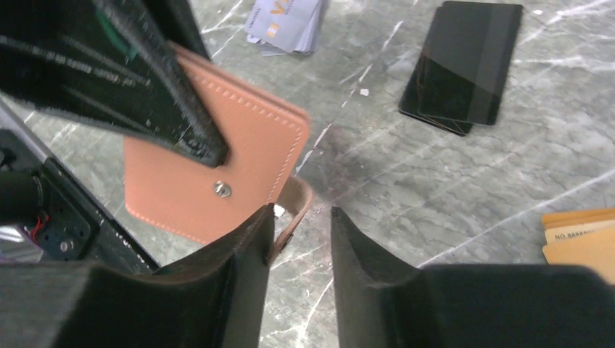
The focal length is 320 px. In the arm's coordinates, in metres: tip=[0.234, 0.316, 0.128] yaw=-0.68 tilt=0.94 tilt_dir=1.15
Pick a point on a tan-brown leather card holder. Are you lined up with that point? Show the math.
Tan-brown leather card holder: at (193, 199)
Spot straight below the gripper: (354, 199)
Offset right in the image ≈ -0.050 m
Offset up in the image ≈ 0.006 m
Image right, in the arm's axes = (cos(yaw), sin(yaw)) = (cos(-0.68), sin(-0.68)) = (0.778, -0.629)
Image up, in the arm's axes = (-sin(yaw), cos(yaw)) = (0.629, 0.778)
Move = offset right × image right + offset up × image up = -0.050 × (0.778, -0.629) + 0.006 × (0.629, 0.778) = (-0.035, 0.036) m
Goal = tip + move = (0.234, 0.316) + (-0.035, 0.036) = (0.199, 0.352) m
Distance to move = √((-0.035)² + 0.036²) = 0.050 m
Lined up (within 0.02 m)? 0.050 ≥ 0.02, so no
